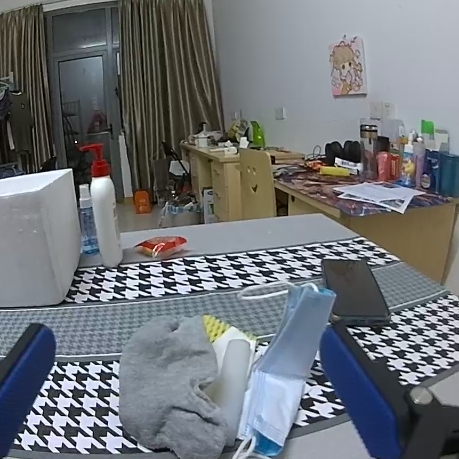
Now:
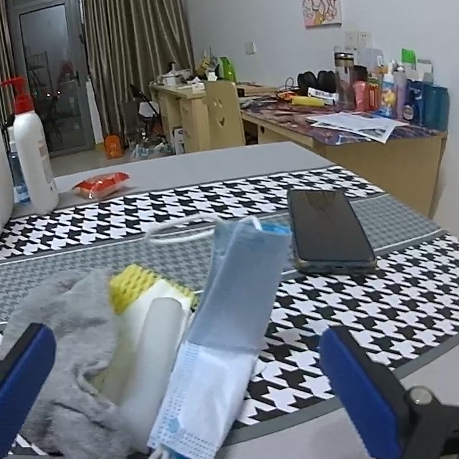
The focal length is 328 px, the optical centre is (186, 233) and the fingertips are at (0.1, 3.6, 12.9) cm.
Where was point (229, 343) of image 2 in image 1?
[288, 371]
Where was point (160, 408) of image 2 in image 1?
[241, 414]
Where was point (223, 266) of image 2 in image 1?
[292, 317]
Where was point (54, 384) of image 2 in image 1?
[174, 393]
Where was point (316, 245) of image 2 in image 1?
[344, 304]
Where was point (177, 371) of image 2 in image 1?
[253, 389]
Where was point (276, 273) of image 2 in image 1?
[323, 324]
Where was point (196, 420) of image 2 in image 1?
[273, 417]
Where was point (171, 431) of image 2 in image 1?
[259, 422]
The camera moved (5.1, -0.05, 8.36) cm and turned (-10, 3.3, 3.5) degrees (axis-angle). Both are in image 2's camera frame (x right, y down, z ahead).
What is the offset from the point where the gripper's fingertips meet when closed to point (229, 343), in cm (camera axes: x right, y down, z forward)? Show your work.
In image 1: (288, 371)
Lens distortion: too large to triangulate
Depth by eye ~ 19.1 cm
Right of the camera ~ 2.6 cm
Down from the camera ~ 6.7 cm
Offset = (right, down, depth) - fingertips = (2.6, 6.7, 19.1) - (0.1, 3.6, 12.9) = (2.5, 3.1, 6.2) cm
Is that point where the fingertips would close? no
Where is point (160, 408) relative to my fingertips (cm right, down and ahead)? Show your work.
In image 1: (241, 414)
Lens distortion: too large to triangulate
Depth by eye ~ 16.7 cm
Right of the camera ~ -1.5 cm
Down from the camera ~ 9.9 cm
Offset = (right, down, depth) - fingertips = (-1.5, 9.9, 16.7) - (0.1, 3.6, 12.9) = (-1.6, 6.3, 3.8) cm
Is that point where the fingertips would close? no
